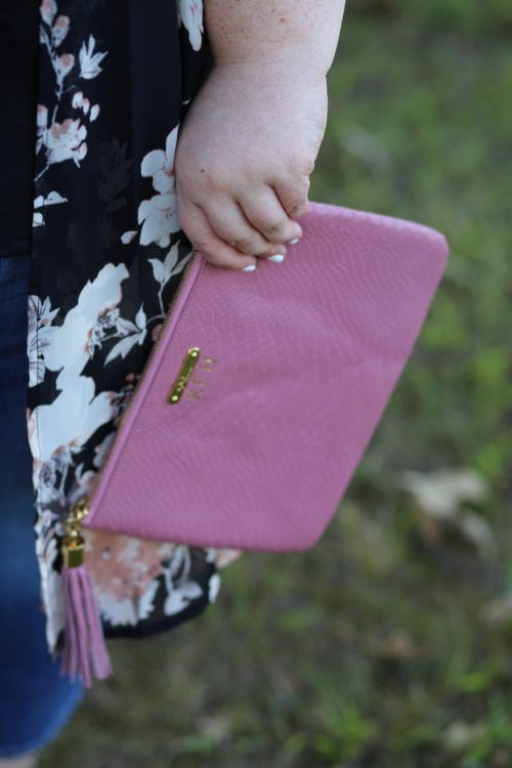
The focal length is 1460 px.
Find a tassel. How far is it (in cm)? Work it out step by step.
Pixel: (81, 608)
Edges: (73, 508), (89, 686)
Apparent size = sqrt((89 - 73)^2 + (686 - 508)^2) = 179 px
Physical size ≈ 12.2 cm
Distance from the camera = focal length * physical size / apparent size = 1460 * 12.2 / 179 = 99.5 cm
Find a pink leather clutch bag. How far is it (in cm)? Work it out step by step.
Pixel: (258, 399)
Edges: (66, 670), (410, 223)
Apparent size = sqrt((410 - 66)^2 + (670 - 223)^2) = 564 px
Physical size ≈ 38.0 cm
Distance from the camera = focal length * physical size / apparent size = 1460 * 38.0 / 564 = 98.4 cm
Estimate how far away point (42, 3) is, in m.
0.826
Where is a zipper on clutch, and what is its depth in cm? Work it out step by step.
Pixel: (83, 504)
Edges: (65, 556), (194, 252)
Apparent size = sqrt((194 - 65)^2 + (556 - 252)^2) = 330 px
Physical size ≈ 22.1 cm
Distance from the camera = focal length * physical size / apparent size = 1460 * 22.1 / 330 = 97.8 cm
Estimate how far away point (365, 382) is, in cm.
102.5
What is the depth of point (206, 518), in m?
1.018
